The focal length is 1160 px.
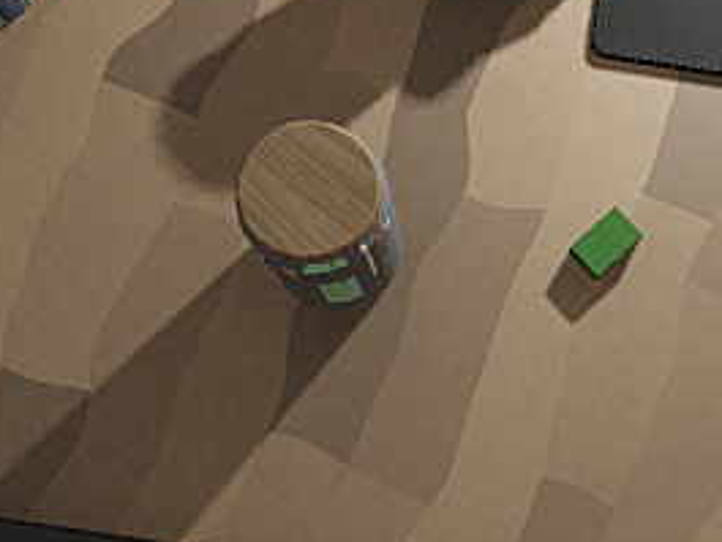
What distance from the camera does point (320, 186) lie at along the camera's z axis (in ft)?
1.99

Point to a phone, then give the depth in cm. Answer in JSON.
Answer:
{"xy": [707, 23], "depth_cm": 74.5}

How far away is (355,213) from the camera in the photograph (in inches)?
23.67

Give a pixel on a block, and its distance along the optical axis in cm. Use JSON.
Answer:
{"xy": [606, 243], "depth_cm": 71.0}

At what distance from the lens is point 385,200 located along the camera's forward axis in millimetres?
620

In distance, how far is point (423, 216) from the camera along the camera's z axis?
0.74 m
